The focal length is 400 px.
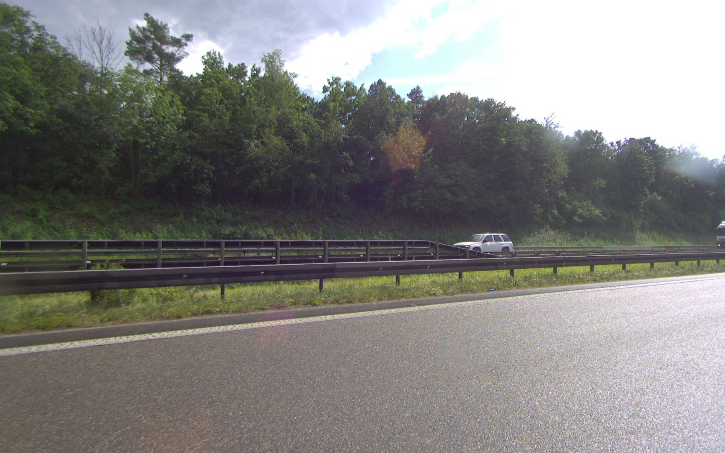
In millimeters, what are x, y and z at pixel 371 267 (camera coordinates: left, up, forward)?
(-178, -859, 8604)

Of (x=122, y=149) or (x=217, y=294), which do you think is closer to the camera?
(x=217, y=294)

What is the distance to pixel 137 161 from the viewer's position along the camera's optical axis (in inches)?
1297

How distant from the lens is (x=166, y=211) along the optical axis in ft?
104

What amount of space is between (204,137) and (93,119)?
8.09 metres

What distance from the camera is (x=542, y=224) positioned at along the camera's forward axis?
54.9 m

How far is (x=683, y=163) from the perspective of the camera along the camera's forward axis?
80163 millimetres

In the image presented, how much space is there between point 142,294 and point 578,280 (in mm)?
10756

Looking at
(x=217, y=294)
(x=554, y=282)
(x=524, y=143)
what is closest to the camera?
(x=217, y=294)

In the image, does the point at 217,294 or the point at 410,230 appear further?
the point at 410,230

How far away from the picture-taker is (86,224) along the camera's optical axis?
91.7 feet

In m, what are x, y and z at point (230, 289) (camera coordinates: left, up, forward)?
(2.75, -1.25, 8.27)

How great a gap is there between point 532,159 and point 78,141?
50168mm

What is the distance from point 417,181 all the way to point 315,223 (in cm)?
1272

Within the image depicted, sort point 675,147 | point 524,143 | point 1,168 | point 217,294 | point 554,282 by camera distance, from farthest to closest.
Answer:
point 675,147 → point 524,143 → point 1,168 → point 554,282 → point 217,294

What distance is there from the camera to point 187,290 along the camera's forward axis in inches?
294

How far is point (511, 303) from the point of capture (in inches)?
302

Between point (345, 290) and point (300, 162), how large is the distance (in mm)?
33106

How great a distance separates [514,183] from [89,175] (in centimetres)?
4515

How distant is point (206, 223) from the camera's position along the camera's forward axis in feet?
101

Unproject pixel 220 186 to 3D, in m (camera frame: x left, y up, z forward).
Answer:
(12.97, 3.50, 36.12)

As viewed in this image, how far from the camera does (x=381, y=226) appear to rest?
4057 cm

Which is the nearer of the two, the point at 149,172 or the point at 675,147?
the point at 149,172
